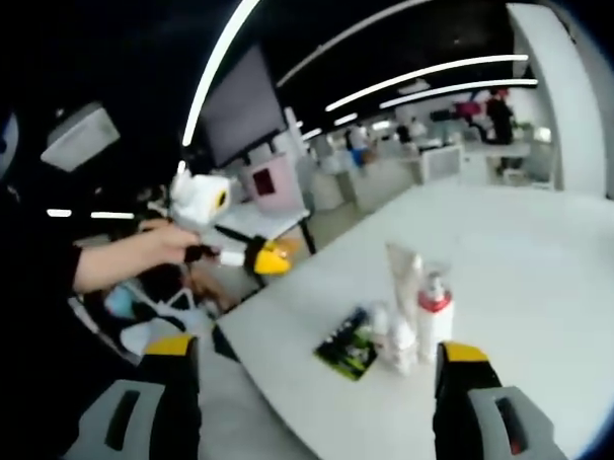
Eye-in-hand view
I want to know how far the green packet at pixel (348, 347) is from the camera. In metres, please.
0.334

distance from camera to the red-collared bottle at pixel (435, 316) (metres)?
0.205

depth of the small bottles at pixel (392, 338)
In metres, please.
0.227

